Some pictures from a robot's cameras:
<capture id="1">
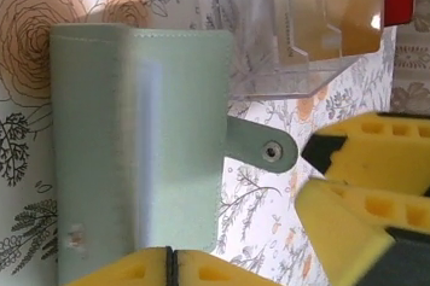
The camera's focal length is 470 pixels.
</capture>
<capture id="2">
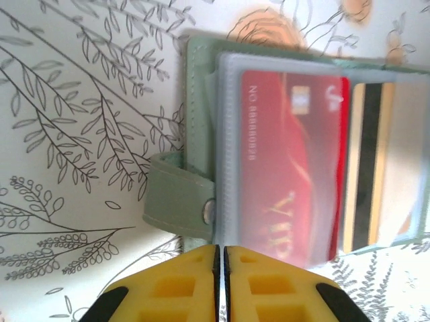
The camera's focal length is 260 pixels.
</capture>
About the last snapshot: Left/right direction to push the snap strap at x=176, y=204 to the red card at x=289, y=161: right.
